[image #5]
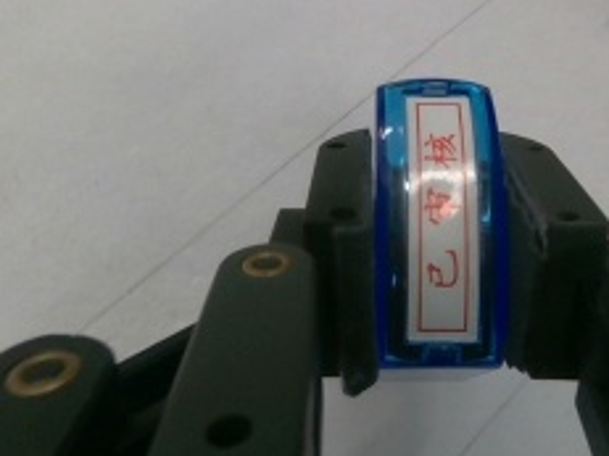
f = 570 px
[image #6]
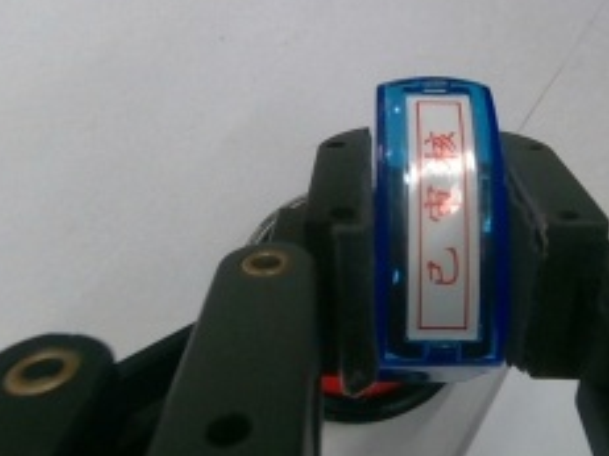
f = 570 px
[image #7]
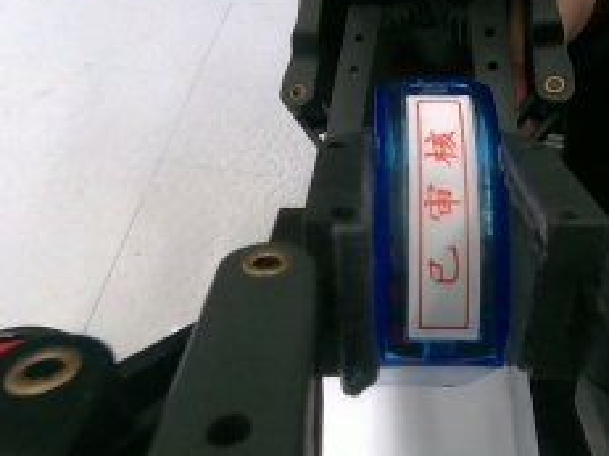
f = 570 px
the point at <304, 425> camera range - 5.6cm
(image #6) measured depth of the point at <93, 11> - 21.5cm
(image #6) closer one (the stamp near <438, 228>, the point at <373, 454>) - the stamp near <438, 228>
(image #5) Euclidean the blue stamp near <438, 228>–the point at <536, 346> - 2.6cm
